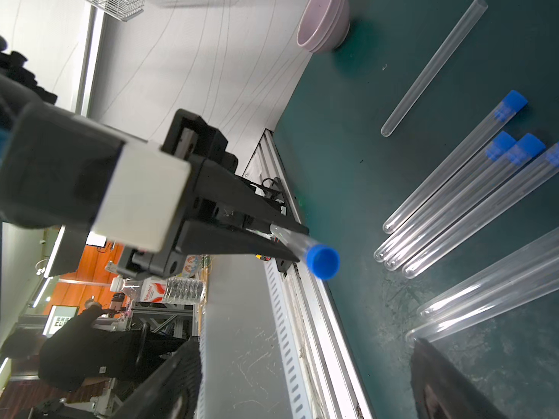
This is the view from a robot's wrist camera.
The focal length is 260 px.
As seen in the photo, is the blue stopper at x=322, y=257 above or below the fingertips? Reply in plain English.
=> In the photo, the blue stopper at x=322, y=257 is above the fingertips.
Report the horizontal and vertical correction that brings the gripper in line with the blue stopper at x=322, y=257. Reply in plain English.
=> The planar move that aligns the end effector with the blue stopper at x=322, y=257 is 0.9 cm right and 1.3 cm up.
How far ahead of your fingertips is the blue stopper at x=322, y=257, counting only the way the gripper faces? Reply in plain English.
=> For the fingertips to be even with the blue stopper at x=322, y=257, the arm must advance 4.0 cm.
